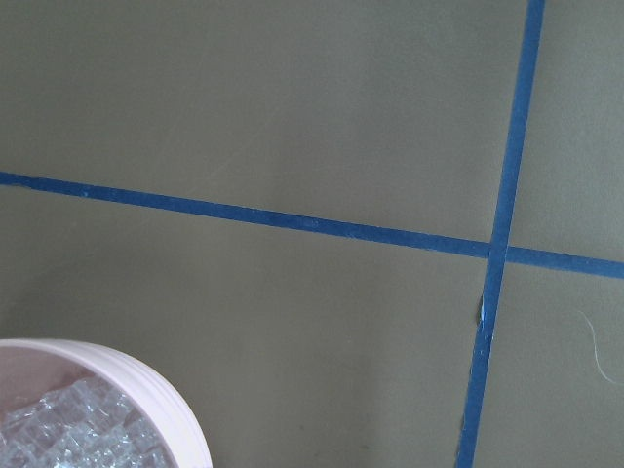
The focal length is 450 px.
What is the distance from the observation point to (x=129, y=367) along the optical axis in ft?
0.806

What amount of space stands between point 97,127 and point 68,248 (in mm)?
91

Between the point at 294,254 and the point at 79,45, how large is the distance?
22.5 cm

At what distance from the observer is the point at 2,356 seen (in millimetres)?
257

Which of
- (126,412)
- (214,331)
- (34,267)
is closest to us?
(126,412)

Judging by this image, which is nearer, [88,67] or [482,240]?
[482,240]

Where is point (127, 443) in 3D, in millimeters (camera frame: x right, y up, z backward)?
(-112, -127, -272)

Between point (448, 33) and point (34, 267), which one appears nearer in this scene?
point (448, 33)

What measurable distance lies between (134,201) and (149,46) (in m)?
0.113

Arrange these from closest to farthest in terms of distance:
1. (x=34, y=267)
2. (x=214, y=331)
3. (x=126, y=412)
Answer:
1. (x=126, y=412)
2. (x=214, y=331)
3. (x=34, y=267)

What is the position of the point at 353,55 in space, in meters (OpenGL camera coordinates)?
(0.027, 0.119, -0.303)

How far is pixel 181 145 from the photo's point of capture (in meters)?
0.320

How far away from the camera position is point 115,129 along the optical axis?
328 millimetres

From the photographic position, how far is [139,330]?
0.321 m

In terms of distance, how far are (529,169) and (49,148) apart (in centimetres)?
33.8

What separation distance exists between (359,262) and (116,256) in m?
0.175

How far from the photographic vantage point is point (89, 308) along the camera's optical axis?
0.328m

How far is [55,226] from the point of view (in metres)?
0.333

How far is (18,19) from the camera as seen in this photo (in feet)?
1.122

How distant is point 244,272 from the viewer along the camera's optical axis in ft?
1.020

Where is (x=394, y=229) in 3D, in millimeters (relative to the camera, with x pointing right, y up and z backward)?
(53, 2, -296)

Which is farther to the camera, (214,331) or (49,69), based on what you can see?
(49,69)

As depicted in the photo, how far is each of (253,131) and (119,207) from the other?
11.2cm
